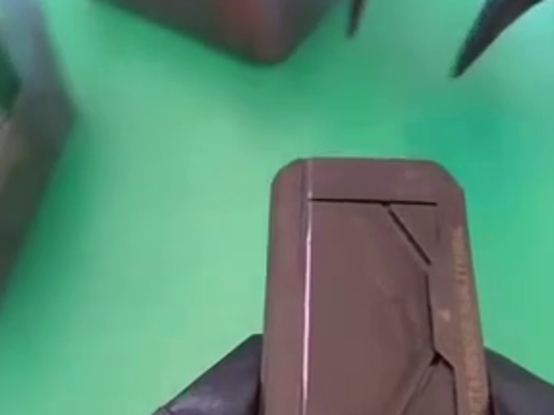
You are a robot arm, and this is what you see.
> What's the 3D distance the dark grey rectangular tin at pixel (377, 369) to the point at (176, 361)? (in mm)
roughly 248 mm
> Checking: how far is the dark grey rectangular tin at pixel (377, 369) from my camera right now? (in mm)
roughly 82 mm
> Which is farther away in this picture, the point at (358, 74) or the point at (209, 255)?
the point at (358, 74)
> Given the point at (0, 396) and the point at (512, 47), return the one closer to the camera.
the point at (0, 396)
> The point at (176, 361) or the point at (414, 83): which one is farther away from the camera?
the point at (414, 83)
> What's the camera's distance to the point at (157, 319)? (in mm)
roughly 328 mm
